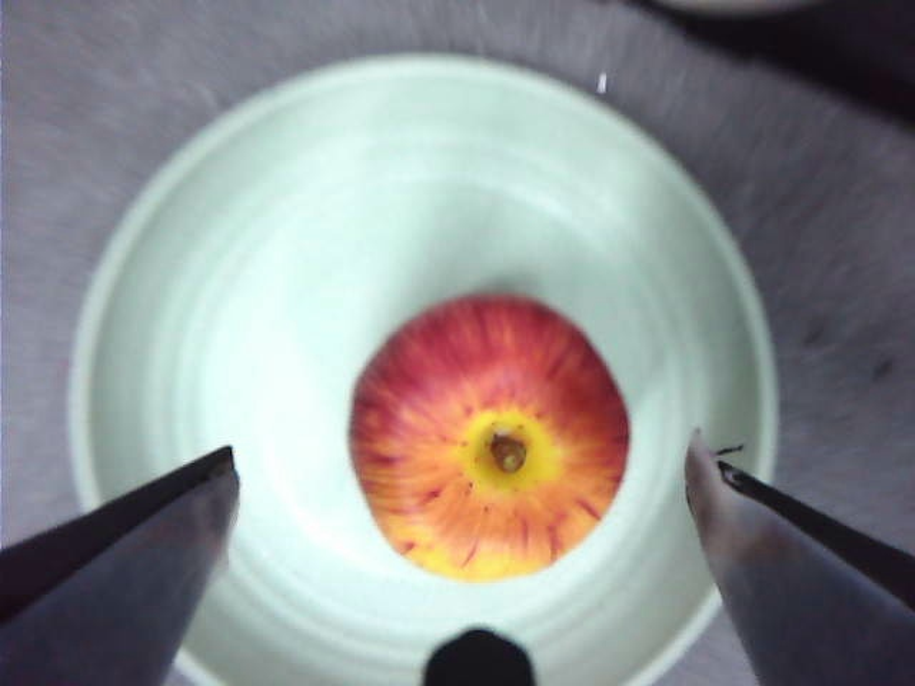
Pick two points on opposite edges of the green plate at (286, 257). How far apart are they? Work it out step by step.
Actual span ≈ 20.7 cm
Opposite edges: (73, 370), (774, 370)
Span in pixels = 774 - 73 = 701 px
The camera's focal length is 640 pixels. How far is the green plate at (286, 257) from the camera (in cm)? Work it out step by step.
Distance from the camera = focal length × actual span / span in pixels = 640 × 20.7 / 701 = 18.9 cm
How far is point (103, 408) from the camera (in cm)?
19.6
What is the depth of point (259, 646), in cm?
19.6
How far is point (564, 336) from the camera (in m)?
0.15
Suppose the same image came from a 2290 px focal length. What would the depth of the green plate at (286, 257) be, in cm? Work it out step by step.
Distance from the camera = focal length × actual span / span in pixels = 2290 × 20.7 / 701 = 67.6 cm
